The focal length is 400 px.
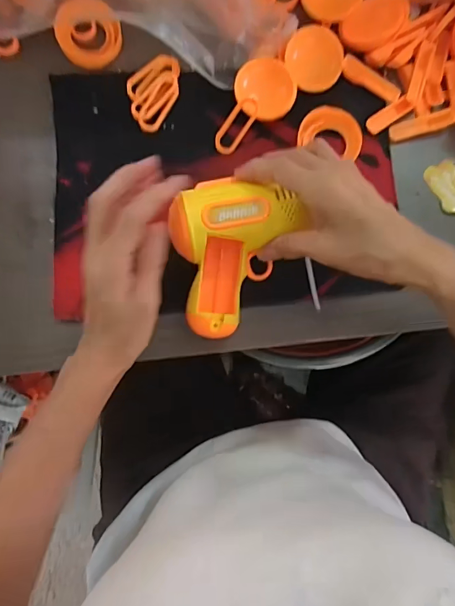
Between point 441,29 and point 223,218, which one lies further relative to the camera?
point 441,29

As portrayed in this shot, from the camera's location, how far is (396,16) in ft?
1.234

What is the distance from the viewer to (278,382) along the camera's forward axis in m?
0.578

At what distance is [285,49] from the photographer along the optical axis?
387 millimetres

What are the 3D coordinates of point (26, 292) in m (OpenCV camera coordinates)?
(-0.177, -0.008, 0.364)

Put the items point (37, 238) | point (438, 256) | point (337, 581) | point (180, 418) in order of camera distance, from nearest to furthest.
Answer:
point (337, 581)
point (438, 256)
point (37, 238)
point (180, 418)

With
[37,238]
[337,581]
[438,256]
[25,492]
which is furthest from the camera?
[37,238]

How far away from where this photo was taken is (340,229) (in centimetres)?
28.0

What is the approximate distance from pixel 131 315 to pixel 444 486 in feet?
1.767

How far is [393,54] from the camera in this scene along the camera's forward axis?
0.394 meters

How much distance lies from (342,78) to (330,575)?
0.403 m

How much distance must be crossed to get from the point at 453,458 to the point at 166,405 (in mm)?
412

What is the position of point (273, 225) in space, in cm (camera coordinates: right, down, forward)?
(3.7, -6.1, 32.0)

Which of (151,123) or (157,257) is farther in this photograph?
(151,123)

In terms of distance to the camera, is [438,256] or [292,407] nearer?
[438,256]

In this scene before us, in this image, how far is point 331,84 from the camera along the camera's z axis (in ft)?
1.277

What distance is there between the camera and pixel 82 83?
15.57 inches

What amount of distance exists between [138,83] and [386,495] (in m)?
0.449

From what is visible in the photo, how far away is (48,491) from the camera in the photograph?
0.293 meters

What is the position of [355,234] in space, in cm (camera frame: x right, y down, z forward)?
(8.7, -4.7, 27.5)

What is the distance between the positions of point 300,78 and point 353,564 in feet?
1.287

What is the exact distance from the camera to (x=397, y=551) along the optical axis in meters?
0.212

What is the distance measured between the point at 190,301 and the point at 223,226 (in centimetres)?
6.5
